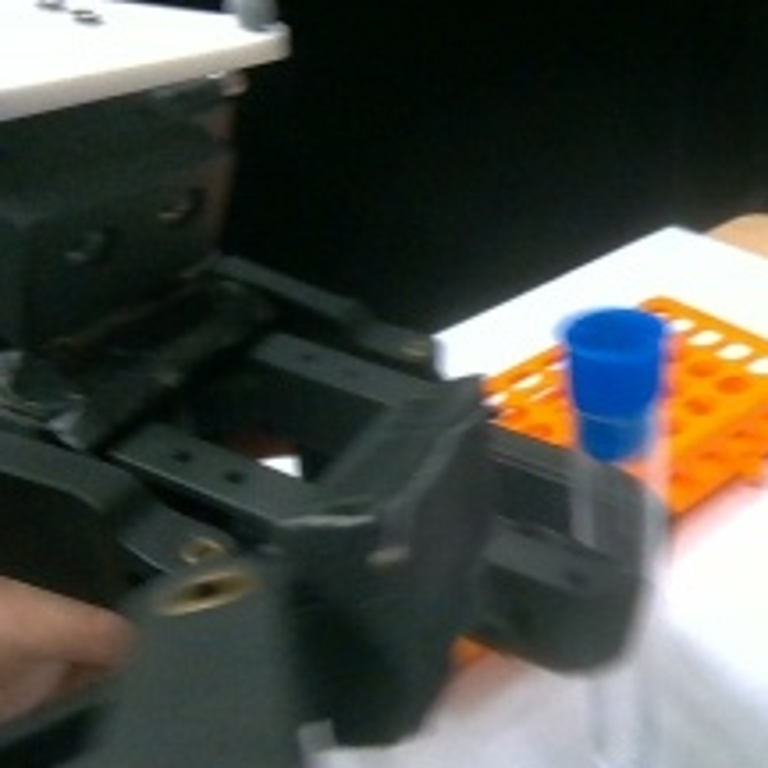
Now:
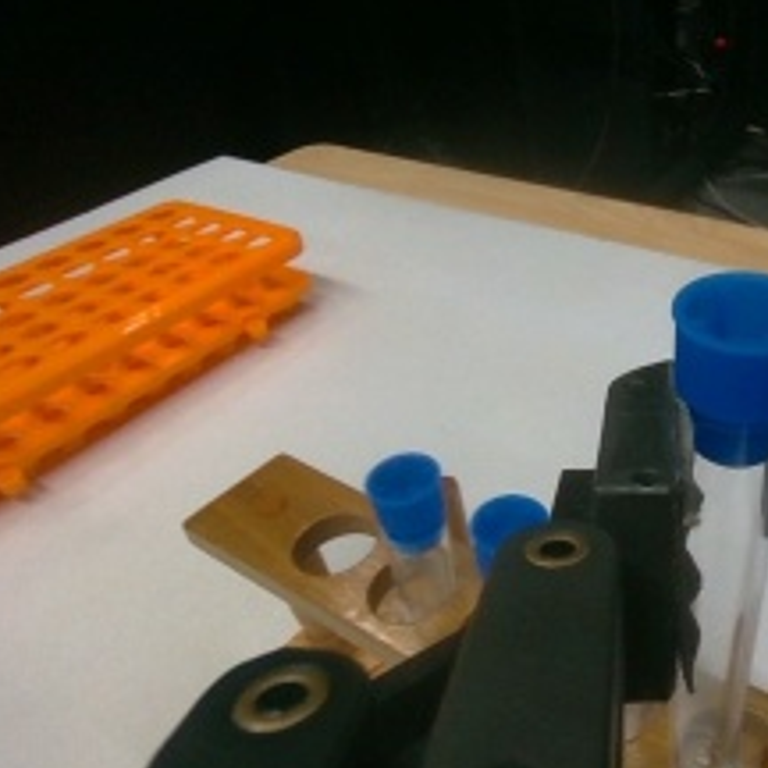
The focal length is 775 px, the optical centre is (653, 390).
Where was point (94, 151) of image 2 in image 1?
[526, 190]
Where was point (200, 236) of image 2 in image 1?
[696, 346]
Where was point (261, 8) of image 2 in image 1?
[678, 58]
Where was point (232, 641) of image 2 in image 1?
out of view
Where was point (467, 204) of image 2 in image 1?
out of view
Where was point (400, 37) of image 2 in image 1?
out of view
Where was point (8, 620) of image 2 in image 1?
out of view
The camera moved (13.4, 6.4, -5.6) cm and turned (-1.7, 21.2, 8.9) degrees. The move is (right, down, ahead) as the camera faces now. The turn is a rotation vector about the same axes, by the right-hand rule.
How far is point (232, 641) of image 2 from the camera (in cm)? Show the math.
Match in image 1: out of view, so can't triangulate
Depth ≈ 28.6 cm
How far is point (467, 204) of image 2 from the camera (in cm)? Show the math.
Match in image 1: out of view, so can't triangulate
Depth ≈ 62.5 cm
